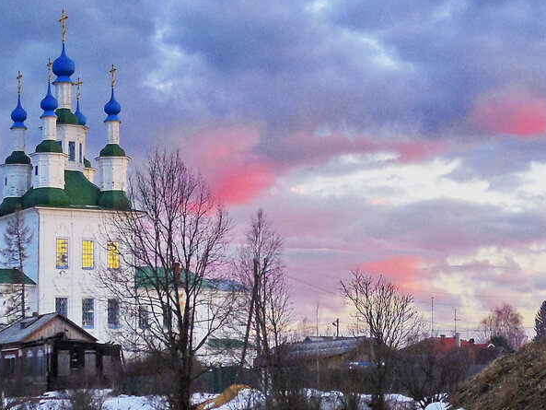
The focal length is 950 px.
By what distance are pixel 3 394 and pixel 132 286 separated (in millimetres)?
7948

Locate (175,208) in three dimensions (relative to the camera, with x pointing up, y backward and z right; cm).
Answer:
(-14, -3748, -387)

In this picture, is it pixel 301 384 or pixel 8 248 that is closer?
pixel 301 384

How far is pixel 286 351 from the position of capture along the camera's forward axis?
33.2 meters

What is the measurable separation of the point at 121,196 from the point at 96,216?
4.04 metres

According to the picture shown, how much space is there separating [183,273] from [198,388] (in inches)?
344

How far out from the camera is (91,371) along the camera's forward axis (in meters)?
48.1

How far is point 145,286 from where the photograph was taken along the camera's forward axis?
123 ft

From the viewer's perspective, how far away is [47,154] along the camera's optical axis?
220ft

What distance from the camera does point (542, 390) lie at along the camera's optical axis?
10370 mm

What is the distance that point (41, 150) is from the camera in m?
67.2

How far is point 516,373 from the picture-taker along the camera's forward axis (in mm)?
12112

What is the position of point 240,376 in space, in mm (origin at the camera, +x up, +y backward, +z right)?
(-7479, -41687, -1417)

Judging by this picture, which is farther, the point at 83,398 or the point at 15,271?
the point at 15,271

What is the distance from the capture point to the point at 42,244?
218 ft

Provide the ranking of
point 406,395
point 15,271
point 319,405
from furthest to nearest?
point 15,271 → point 406,395 → point 319,405

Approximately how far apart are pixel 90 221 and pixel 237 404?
38.4 metres

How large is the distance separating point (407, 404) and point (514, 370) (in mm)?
16617

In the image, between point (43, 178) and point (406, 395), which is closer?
point (406, 395)

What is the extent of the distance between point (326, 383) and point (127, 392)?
16.1 metres

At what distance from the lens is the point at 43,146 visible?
6716cm

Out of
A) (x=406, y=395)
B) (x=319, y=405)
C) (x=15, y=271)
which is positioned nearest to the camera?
(x=319, y=405)

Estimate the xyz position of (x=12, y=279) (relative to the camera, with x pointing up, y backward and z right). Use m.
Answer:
(-5.02, -63.94, -17.59)
